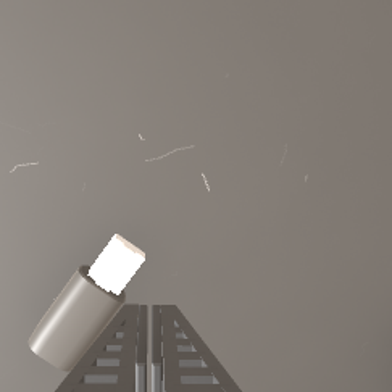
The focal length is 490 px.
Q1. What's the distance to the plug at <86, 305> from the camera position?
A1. 5.9 inches.

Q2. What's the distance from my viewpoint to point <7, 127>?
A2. 6.1 inches.

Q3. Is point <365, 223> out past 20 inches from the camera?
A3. No.

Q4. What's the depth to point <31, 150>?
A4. 6.1 inches.

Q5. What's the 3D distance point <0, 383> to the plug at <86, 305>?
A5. 2.0 inches.

